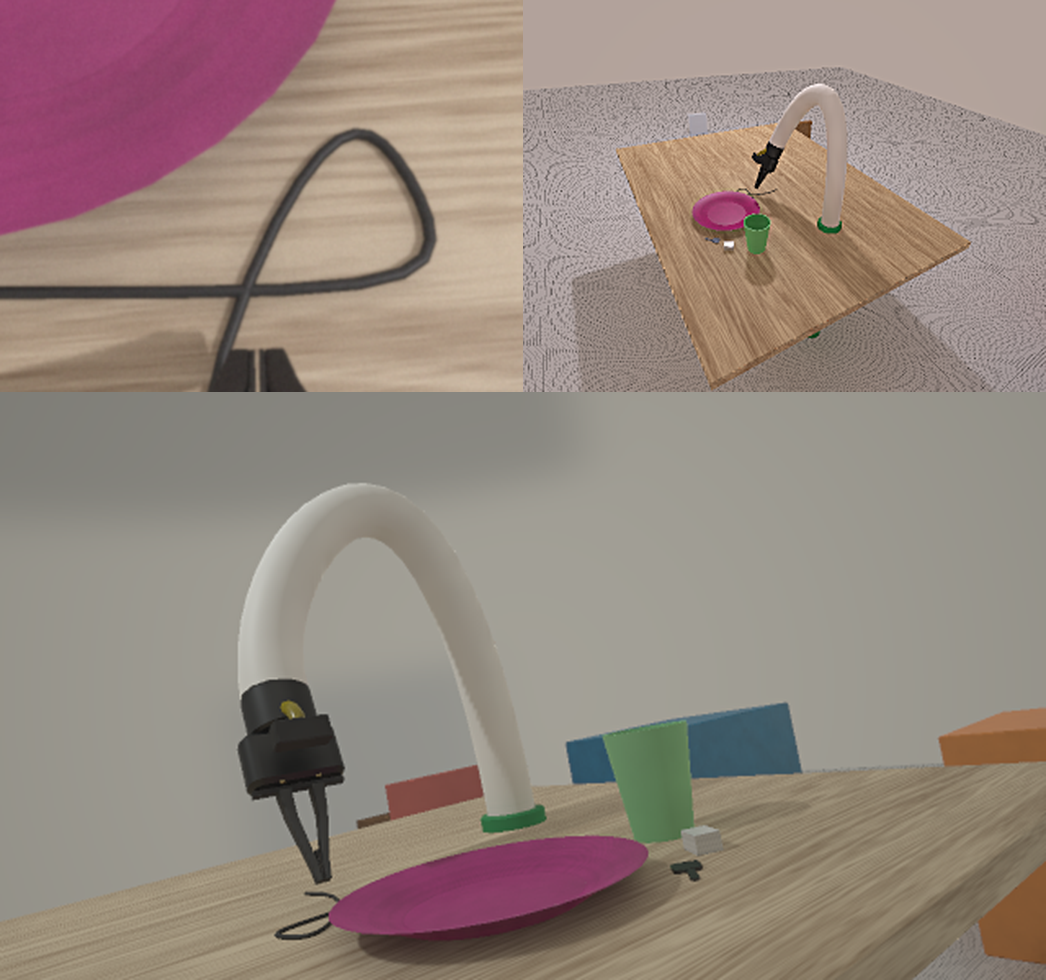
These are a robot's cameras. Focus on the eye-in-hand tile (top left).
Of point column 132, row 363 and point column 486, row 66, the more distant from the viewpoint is point column 486, row 66.
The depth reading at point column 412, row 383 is 14.2 cm.
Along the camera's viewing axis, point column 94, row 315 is 14.6 cm out.
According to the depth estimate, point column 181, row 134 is 14.3 cm from the camera.
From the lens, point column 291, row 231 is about 15.6 cm away.
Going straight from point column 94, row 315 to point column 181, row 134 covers 5.8 cm.
